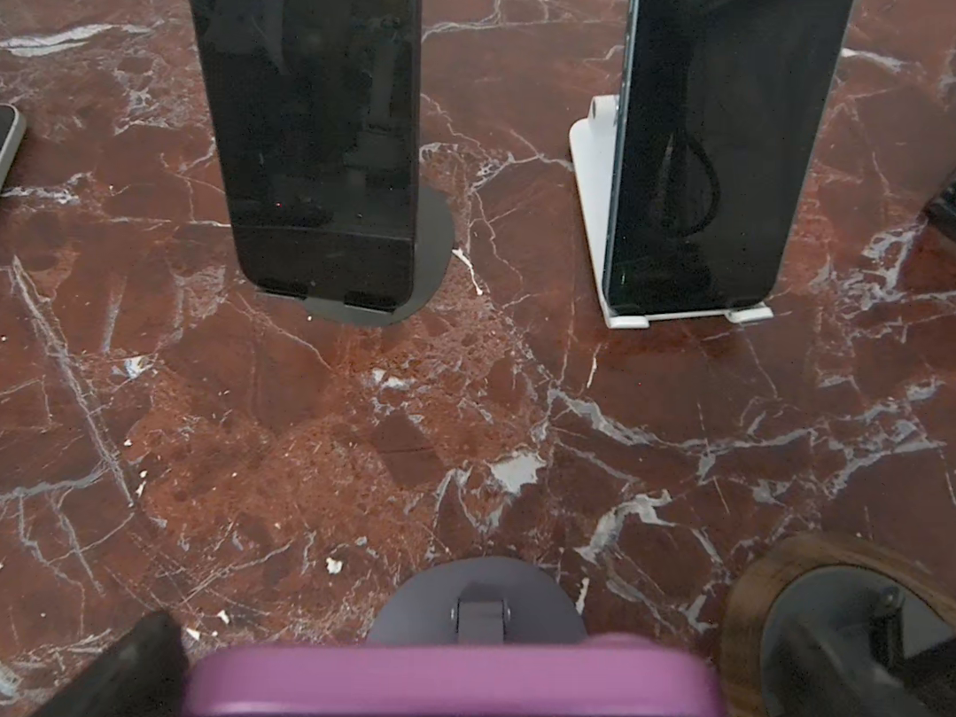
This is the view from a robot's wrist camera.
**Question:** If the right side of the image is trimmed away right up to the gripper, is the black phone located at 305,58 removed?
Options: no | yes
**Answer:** no

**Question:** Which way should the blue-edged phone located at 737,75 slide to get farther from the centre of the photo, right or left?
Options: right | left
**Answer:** right

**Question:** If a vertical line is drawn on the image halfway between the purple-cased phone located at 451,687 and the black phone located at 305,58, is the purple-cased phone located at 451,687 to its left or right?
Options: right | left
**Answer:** right

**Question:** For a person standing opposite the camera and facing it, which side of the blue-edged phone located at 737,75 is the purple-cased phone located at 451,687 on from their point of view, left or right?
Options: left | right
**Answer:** right

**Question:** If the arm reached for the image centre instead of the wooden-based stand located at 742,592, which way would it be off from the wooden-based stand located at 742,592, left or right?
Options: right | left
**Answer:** left

